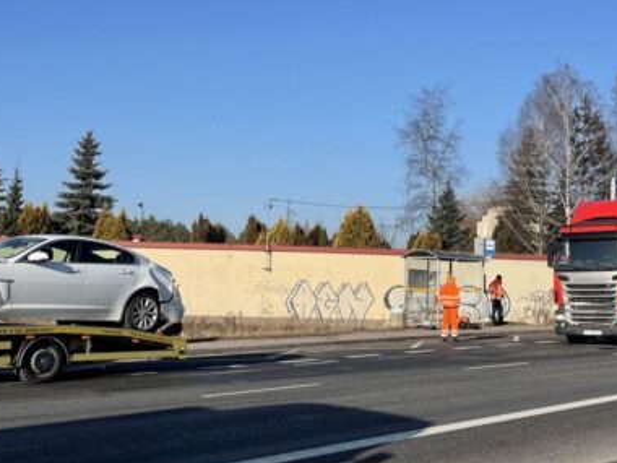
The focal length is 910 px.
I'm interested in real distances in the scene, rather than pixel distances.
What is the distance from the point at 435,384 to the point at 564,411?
115 inches

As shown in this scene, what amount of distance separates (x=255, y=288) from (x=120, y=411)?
2160cm

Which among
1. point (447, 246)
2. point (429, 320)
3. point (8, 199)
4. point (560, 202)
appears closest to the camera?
point (429, 320)

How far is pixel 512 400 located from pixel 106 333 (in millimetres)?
6046

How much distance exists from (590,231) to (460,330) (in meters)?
7.50

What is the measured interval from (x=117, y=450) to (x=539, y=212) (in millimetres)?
42006

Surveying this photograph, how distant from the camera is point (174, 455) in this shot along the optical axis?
7743 millimetres

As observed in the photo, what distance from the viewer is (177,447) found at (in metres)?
8.12

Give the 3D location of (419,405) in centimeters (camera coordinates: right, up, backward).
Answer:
(136, -212, -1102)

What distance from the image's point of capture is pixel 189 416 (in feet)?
32.8

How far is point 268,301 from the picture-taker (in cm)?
3194

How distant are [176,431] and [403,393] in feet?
13.3

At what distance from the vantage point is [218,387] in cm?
1294

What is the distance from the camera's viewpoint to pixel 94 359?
13.7 metres

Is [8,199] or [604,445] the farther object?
[8,199]

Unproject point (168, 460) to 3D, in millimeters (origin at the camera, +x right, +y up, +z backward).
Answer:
(-1153, -1886, -7533)

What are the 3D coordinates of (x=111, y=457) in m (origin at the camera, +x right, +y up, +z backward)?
(-1.64, -1.88, -7.65)

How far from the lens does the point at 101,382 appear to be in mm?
13682

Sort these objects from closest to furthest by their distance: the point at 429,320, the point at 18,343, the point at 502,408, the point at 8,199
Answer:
1. the point at 502,408
2. the point at 18,343
3. the point at 429,320
4. the point at 8,199

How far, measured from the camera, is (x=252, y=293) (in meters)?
32.0

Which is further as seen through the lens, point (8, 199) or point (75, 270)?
point (8, 199)

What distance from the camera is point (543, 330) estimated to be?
102 ft

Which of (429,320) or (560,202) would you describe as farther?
(560,202)
